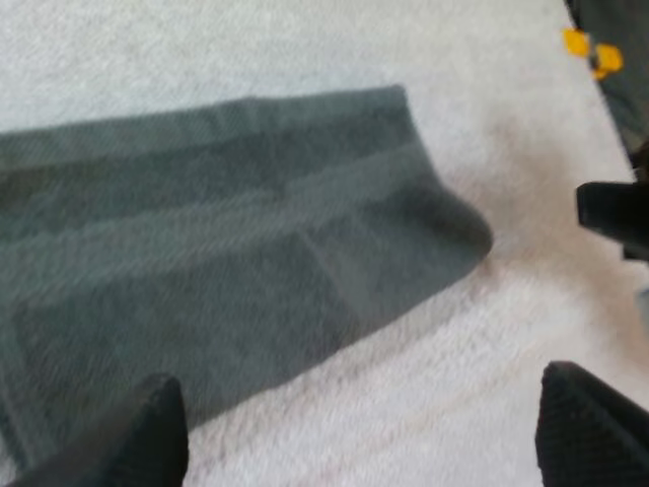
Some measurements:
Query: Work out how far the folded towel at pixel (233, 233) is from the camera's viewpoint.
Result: 29.9 centimetres
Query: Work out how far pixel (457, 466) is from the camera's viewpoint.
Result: 35.6 centimetres
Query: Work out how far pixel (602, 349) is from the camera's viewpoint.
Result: 48.4 centimetres
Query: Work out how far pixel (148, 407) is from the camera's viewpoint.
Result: 8.5 centimetres
